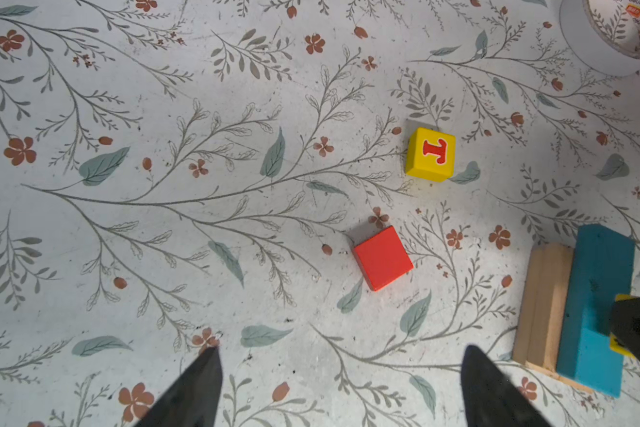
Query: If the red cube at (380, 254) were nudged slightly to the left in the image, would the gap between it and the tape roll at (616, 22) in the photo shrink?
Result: no
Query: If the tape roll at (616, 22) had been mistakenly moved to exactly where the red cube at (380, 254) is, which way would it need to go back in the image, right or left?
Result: right
